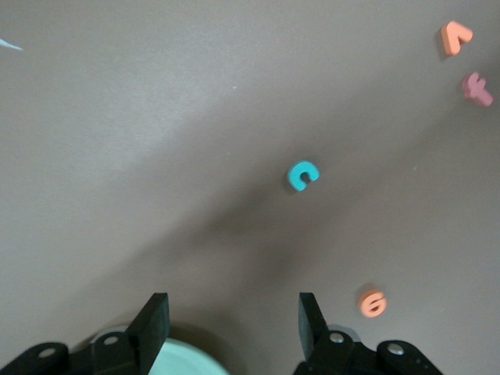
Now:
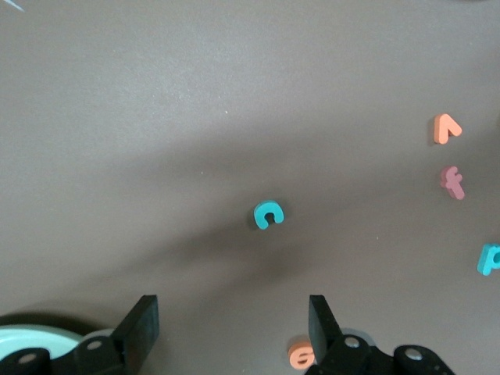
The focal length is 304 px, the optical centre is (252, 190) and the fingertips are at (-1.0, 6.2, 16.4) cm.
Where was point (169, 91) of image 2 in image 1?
[175, 84]
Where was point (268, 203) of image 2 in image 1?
[299, 164]
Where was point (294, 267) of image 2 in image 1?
[341, 220]
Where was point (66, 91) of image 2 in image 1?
[82, 114]
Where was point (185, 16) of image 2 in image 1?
[169, 5]
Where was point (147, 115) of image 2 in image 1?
[161, 113]
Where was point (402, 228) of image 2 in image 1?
[437, 152]
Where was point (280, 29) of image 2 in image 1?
out of view
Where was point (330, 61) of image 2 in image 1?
[320, 6]
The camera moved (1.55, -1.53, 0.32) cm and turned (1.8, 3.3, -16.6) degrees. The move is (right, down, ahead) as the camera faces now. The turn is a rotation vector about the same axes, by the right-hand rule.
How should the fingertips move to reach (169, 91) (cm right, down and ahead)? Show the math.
Match in image 1: (175, 84)
Lens distortion: small
With the camera's turn undone = (175, 84) rotated by (-1.8, -3.3, 16.6) degrees = (190, 73)
Shift in x = 190 − 169 = 21 px
Pixels from centre = 190 − 252 = -62 px
Depth = (focal length × move right − pixels from centre × move ahead) / shift = (304 × 1.55 − (-62) × 0.32) / 21 = (471.2 − (-19.84)) / 21 = 491.04 / 21 = 23.4 cm
Right of the camera = (x − centre x) × depth / focal length = (169 − 252) × 23.4 / 304 = -6.4 cm
Down from the camera = (y − centre y) × depth / focal length = (91 − 190) × 23.4 / 304 = -7.6 cm
Offset = (right, down, depth) − fingertips = (-6.4, -7.6, 23.4) − (-1.0, 6.2, 16.4) = (-5.4, -13.8, 7.0) cm
Between the fingers? no
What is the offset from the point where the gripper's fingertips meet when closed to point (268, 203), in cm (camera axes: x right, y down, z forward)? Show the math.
Match in image 1: (299, 164)
Lens distortion: small
With the camera's turn undone = (299, 164) rotated by (-1.8, -3.3, 16.6) degrees = (285, 185)
Shift in y = 185 − 203 = -18 px
Pixels from centre = 185 − 190 = -5 px
Depth = (focal length × move down − pixels from centre × move ahead) / shift = (304 × (-1.53) − (-5) × 0.32) / (-18) = (-465.12 − (-1.6)) / (-18) = -463.52 / (-18) = 25.8 cm
Right of the camera = (x − centre x) × depth / focal length = (268 − 252) × 25.8 / 304 = 1.4 cm
Down from the camera = (y − centre y) × depth / focal length = (203 − 190) × 25.8 / 304 = 1.1 cm
Offset = (right, down, depth) − fingertips = (1.4, 1.1, 25.8) − (-1.0, 6.2, 16.4) = (2.4, -5.1, 9.4) cm
Between the fingers? no
